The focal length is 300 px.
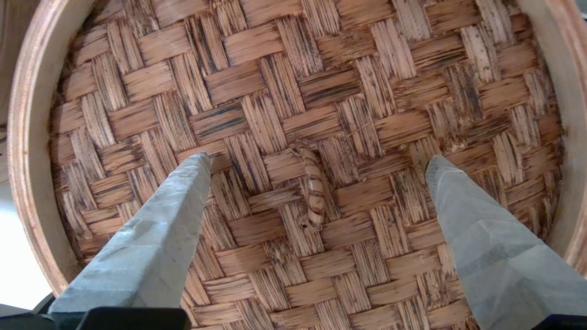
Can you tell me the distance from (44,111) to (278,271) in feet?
0.470

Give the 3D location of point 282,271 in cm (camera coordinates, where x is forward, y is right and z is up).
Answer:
(15.5, -0.6, -5.5)

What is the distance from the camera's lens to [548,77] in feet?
0.416

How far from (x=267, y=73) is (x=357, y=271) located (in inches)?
4.22

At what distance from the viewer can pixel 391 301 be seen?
154 millimetres

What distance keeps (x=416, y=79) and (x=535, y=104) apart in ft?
0.178

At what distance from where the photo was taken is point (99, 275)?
0.072 metres

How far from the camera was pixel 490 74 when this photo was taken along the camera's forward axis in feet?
0.420

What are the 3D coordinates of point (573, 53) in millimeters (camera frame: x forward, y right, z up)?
(119, 114, 46)

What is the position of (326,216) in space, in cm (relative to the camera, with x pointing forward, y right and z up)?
(14.6, 1.6, -2.5)

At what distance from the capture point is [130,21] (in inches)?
5.33

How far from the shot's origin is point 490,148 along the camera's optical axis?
0.441 feet

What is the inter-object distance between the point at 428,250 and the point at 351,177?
5.5cm

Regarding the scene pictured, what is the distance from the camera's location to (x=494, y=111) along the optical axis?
13.1cm

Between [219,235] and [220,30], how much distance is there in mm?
100

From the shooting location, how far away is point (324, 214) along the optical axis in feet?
0.478

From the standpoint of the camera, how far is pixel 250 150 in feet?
0.467

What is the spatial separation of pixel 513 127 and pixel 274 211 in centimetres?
11.7
